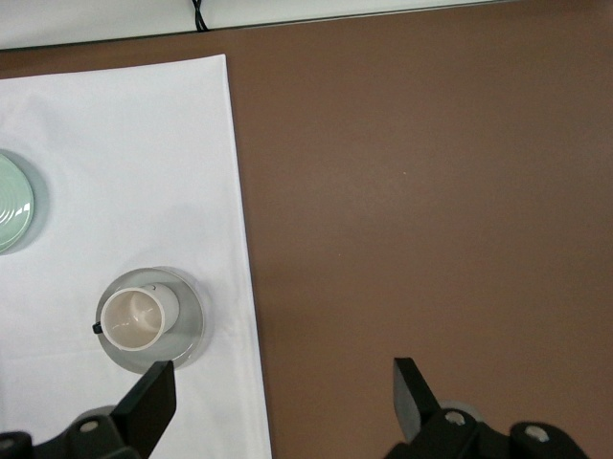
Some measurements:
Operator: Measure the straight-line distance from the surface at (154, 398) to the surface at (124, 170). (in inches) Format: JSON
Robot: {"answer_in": 23.4}
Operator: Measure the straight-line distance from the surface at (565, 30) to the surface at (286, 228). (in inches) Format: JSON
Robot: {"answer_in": 23.1}
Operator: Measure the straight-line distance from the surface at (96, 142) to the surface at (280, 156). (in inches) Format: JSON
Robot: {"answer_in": 12.6}
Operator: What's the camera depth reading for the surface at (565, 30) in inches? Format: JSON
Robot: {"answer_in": 24.8}
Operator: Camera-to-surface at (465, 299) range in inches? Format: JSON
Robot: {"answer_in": 25.3}
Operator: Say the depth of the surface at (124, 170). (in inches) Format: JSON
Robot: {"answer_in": 25.1}
